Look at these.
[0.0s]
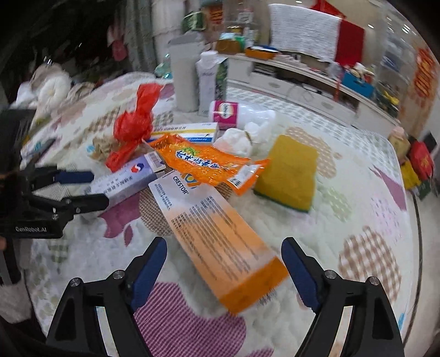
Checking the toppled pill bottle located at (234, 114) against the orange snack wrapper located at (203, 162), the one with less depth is the orange snack wrapper.
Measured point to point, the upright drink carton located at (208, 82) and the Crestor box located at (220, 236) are 26 centimeters apart.
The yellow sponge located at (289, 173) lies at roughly 17 centimeters from the camera.
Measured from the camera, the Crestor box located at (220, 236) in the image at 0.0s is 13 centimeters away.
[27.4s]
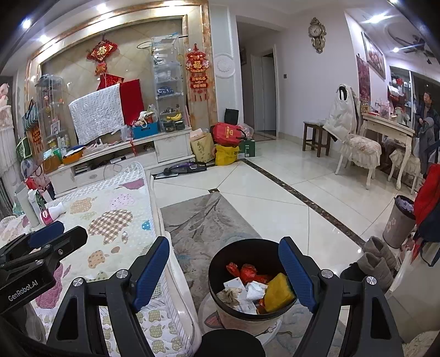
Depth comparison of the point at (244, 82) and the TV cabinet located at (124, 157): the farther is the point at (244, 82).
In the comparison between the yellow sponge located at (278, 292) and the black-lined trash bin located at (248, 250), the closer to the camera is the yellow sponge.
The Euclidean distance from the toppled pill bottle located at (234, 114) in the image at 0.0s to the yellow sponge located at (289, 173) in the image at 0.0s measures 14 centimeters.
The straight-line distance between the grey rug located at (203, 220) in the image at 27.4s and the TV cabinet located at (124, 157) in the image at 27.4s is 127 centimeters.
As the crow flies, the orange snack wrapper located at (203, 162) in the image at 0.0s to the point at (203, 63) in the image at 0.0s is 19 centimeters.
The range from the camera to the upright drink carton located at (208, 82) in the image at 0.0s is 25 centimeters.
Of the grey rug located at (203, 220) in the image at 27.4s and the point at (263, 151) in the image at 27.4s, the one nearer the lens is the grey rug located at (203, 220) in the image at 27.4s.
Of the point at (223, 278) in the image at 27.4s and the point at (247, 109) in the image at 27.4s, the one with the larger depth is the point at (247, 109) in the image at 27.4s.
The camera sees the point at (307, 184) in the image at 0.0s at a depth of 16 centimeters.
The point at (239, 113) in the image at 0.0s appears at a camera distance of 24 centimeters.
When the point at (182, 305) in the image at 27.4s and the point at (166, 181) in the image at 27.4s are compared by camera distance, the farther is the point at (166, 181) in the image at 27.4s.
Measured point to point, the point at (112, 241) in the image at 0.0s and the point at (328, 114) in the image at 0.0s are 170 centimeters apart.
